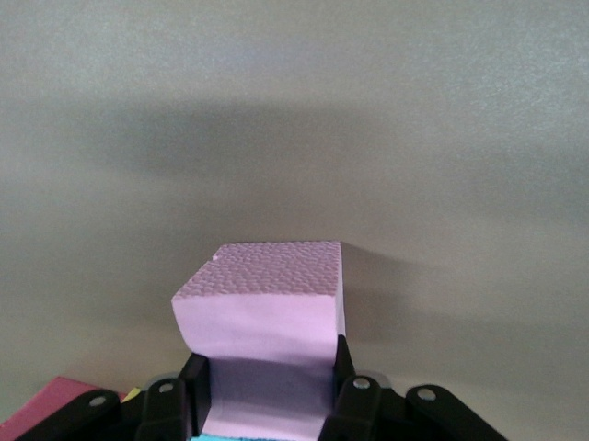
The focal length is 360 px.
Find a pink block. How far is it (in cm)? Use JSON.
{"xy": [260, 310], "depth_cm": 12.1}
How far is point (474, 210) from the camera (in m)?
0.15
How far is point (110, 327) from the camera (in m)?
0.22
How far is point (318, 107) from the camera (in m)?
0.15
